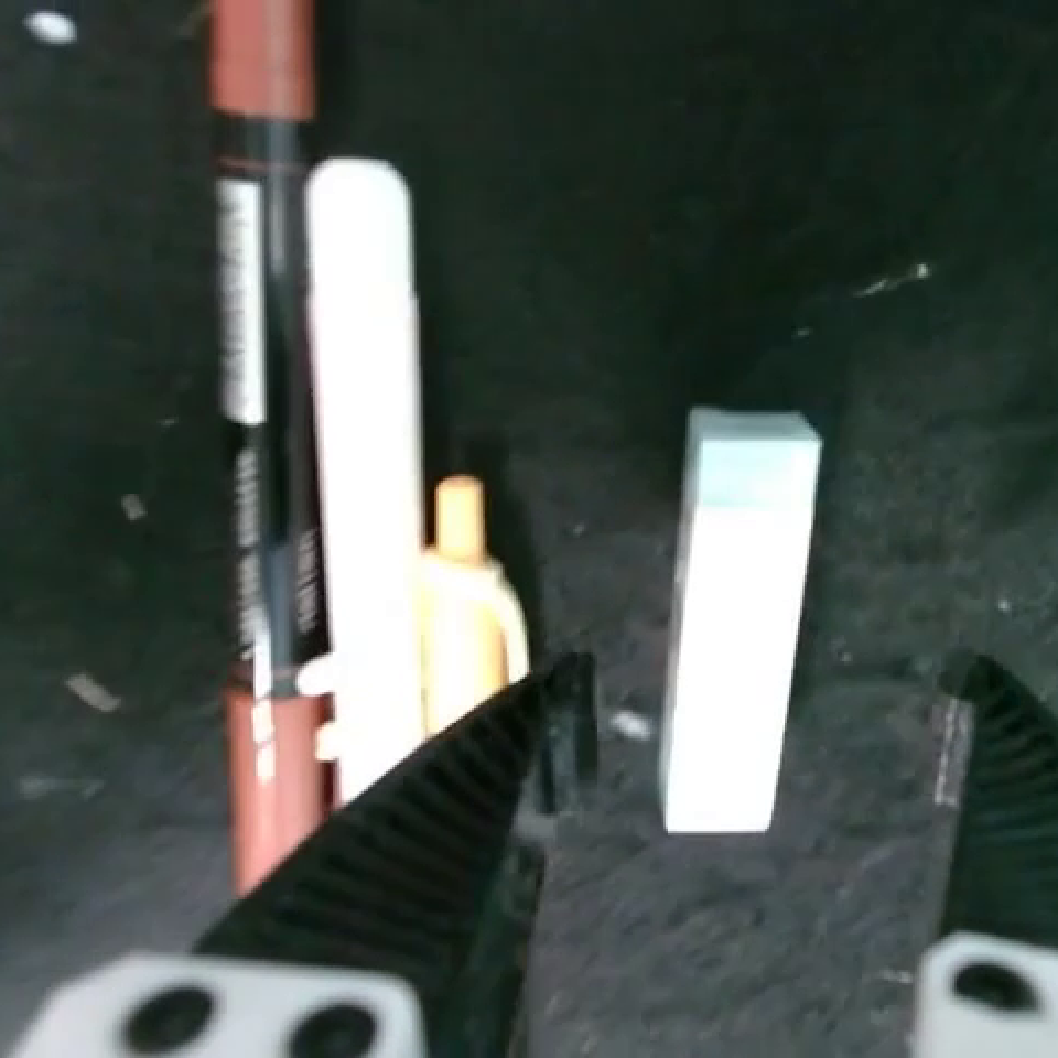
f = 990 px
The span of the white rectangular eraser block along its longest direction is three inches.
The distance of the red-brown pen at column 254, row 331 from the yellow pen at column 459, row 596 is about two inches.
